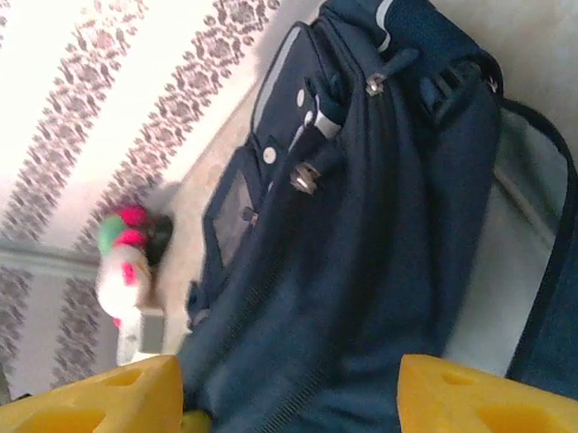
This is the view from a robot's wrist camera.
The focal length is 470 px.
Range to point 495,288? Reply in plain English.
I'd say 29.2 centimetres.
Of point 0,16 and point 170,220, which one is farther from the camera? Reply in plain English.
Point 170,220, it's more distant.
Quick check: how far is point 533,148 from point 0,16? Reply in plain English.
About 57.9 centimetres apart.
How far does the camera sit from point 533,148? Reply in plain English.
Maybe 28.4 centimetres.
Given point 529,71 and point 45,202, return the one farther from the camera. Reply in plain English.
Point 45,202 is further away.
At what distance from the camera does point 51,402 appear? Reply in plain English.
About 7.1 centimetres.
